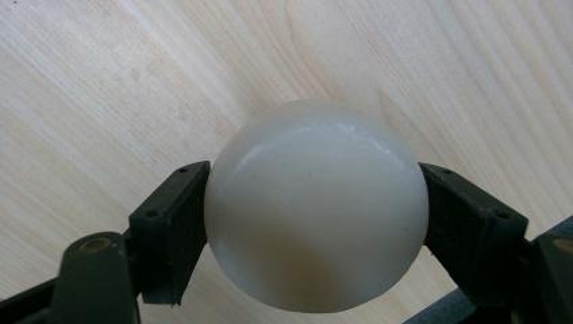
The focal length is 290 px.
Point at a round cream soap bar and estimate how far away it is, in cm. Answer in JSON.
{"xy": [316, 192], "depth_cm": 7.0}
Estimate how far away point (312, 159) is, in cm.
6.8
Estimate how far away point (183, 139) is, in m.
0.159
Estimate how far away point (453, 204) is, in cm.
7.6
